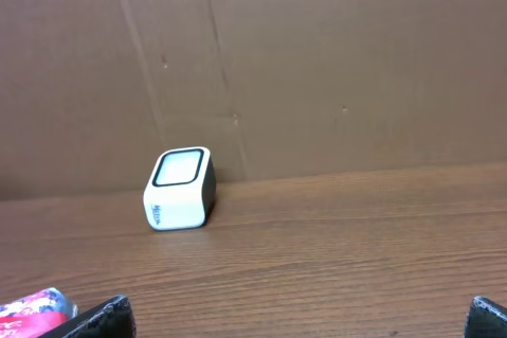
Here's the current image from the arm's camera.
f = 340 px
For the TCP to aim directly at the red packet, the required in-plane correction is twenty-four centimetres left and fifteen centimetres down.
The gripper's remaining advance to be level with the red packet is fourteen centimetres.
